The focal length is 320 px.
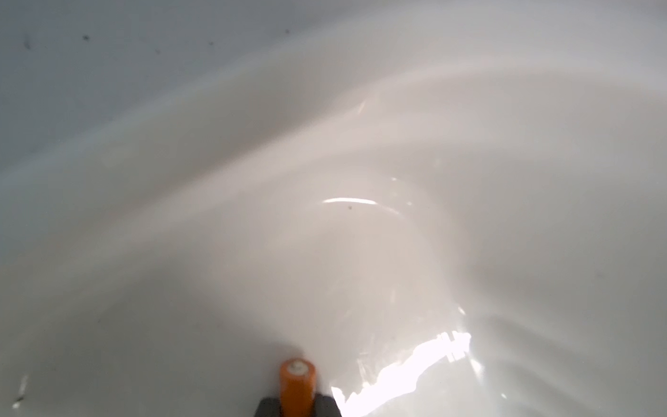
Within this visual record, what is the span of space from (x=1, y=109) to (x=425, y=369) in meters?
0.128

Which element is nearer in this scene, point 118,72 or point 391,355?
point 118,72

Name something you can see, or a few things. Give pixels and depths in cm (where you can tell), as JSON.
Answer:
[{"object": "storage box", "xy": [492, 137]}, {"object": "orange battery", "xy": [297, 383], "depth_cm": 8.5}]

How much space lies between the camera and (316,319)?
0.292ft

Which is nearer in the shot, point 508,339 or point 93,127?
point 93,127

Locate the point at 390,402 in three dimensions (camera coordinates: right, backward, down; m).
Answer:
(0.017, -0.098, 0.055)

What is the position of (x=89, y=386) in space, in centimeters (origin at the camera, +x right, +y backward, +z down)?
(-6.6, -7.8, 4.5)

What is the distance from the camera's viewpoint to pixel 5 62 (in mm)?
67

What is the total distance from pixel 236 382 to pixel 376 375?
0.041 meters

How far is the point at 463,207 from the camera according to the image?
88 mm

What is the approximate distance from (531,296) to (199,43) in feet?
0.357

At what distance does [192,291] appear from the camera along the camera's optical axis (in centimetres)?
8.1

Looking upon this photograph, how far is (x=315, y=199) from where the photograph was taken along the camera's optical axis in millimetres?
82

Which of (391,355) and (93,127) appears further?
(391,355)

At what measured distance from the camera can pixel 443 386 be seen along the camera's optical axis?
0.326 feet

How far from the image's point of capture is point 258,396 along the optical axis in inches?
3.51

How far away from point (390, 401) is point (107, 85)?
0.112 m

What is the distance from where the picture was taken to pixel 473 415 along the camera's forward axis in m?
0.103
